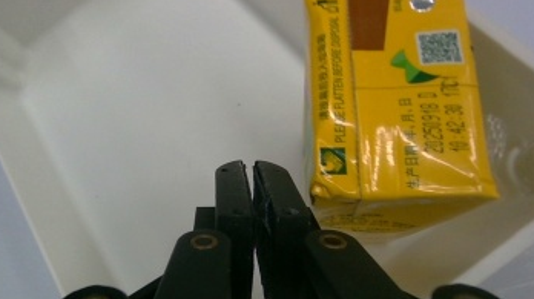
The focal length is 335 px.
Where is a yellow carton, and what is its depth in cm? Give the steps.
Position in the image: (396, 111)
Endpoints: (311, 115), (481, 110)
Apparent size = √((481 - 311)² + (115 - 110)²) = 170 px
Actual size ≈ 4.6 cm
Depth = focal length × actual size / apparent size = 335 × 4.6 / 170 = 9.1 cm
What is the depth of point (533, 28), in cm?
18.2
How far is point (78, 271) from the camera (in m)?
0.185
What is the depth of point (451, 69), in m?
0.094
